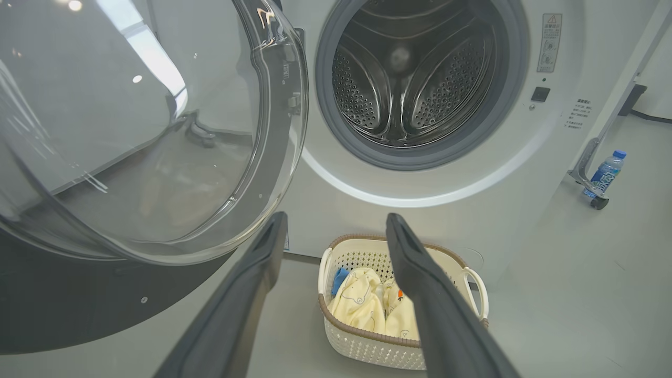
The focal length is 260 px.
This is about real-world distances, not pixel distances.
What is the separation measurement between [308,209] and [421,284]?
499 mm

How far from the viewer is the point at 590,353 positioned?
50.2 cm

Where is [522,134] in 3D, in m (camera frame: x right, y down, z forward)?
(0.314, -0.080, 0.428)

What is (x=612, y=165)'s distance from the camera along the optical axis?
97.4cm

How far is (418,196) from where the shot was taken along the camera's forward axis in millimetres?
525

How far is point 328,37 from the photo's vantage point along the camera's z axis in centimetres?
39.2

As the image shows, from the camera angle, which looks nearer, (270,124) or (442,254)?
(270,124)

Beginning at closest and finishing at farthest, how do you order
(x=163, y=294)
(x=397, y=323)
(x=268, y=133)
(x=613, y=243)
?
(x=163, y=294) < (x=268, y=133) < (x=397, y=323) < (x=613, y=243)

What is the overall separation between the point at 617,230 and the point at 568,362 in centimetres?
64.5

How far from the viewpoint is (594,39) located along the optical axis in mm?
331

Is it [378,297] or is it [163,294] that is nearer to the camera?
[163,294]

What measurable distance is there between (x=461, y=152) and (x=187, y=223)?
1.438ft

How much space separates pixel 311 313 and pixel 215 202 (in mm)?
356

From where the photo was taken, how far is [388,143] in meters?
0.504

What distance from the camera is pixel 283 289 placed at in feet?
1.935

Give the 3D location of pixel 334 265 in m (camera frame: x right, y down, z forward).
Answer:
(-0.001, 0.180, 0.554)

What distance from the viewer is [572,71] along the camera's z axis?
1.180 feet

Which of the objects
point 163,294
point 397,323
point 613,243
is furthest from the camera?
point 613,243

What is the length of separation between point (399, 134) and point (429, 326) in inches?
18.77

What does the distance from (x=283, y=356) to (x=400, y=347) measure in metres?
0.227

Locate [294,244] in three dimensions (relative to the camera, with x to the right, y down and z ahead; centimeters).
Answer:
(-9.8, 15.2, 63.1)

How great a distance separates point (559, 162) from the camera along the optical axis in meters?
0.424
